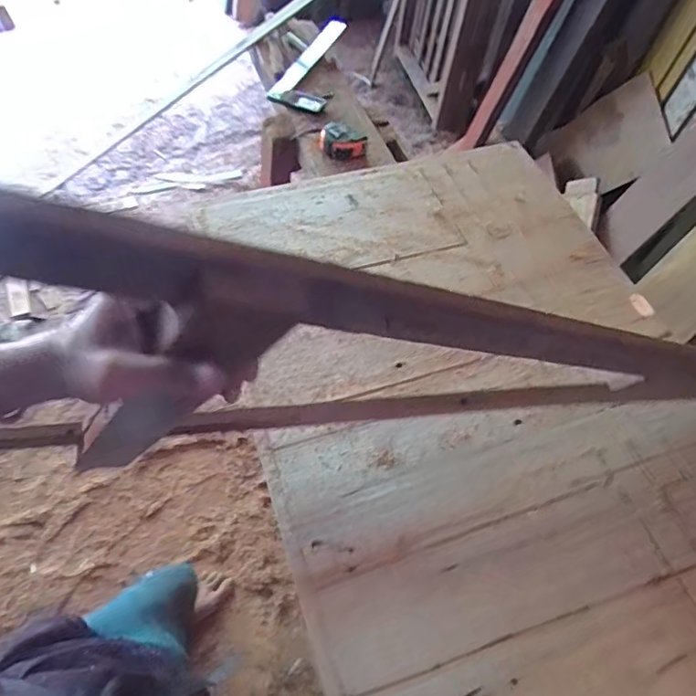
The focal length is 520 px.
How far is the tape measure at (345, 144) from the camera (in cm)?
96.8
